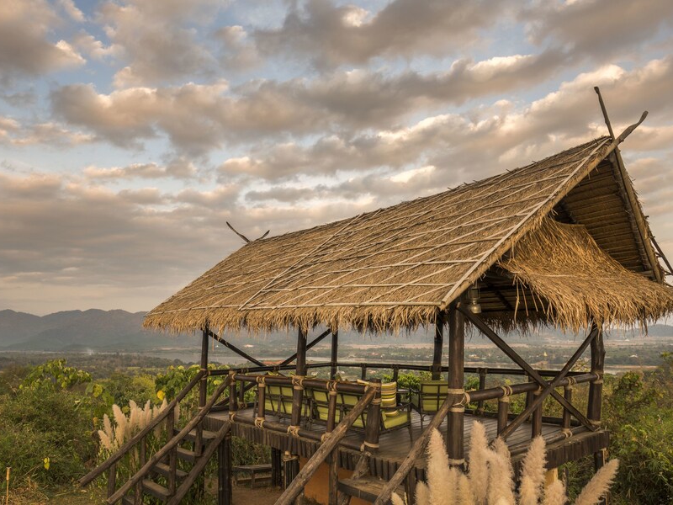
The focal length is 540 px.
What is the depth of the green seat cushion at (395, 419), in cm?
640.6
